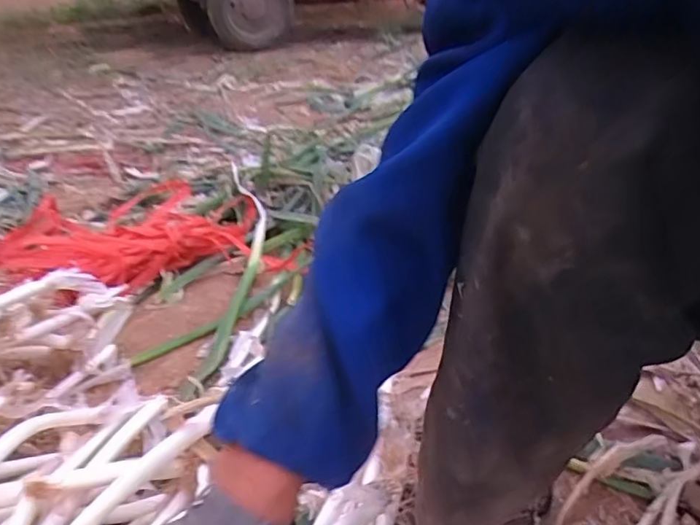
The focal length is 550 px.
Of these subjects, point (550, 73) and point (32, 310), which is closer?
point (550, 73)

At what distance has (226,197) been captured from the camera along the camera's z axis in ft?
3.676

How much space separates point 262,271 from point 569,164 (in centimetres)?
77.2

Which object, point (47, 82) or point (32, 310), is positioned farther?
point (47, 82)

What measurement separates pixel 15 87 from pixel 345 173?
1.806 metres

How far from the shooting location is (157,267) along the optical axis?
0.932 metres

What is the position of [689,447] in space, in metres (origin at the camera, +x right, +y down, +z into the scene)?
(0.388, 0.212, 0.637)

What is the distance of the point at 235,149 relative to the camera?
1.582m

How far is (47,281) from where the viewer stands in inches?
25.48

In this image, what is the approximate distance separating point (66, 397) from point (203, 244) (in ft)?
1.162

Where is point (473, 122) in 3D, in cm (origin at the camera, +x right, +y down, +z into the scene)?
(5.9, -6.6, 26.4)

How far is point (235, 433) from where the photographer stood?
12.45 inches

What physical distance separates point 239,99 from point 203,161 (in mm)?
795

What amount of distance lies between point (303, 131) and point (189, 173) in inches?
19.57

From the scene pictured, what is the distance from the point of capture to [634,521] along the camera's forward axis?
583 mm

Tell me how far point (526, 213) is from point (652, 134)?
2.10 inches

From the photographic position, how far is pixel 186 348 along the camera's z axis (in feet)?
2.650

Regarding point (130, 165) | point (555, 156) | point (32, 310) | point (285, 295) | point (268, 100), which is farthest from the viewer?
point (268, 100)

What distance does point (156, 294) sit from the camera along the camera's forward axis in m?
0.889

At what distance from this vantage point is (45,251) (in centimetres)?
86.3

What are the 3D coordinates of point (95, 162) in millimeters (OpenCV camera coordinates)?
(-677, -265, 1458)

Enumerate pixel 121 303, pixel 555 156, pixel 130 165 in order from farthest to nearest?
pixel 130 165 > pixel 121 303 > pixel 555 156

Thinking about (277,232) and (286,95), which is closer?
(277,232)
